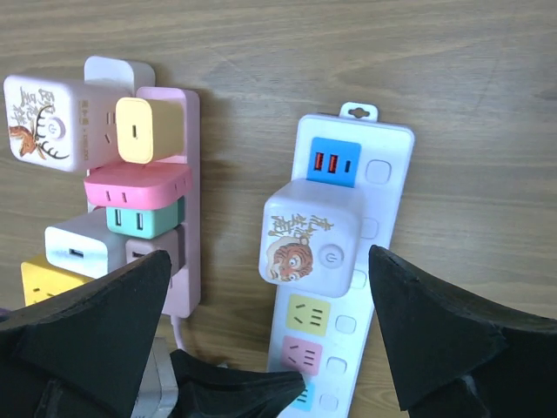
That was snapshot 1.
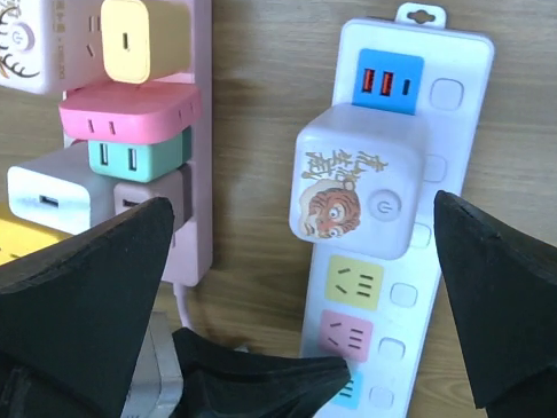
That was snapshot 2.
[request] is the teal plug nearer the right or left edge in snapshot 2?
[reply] Left.
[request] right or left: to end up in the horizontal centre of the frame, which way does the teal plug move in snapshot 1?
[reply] Right.
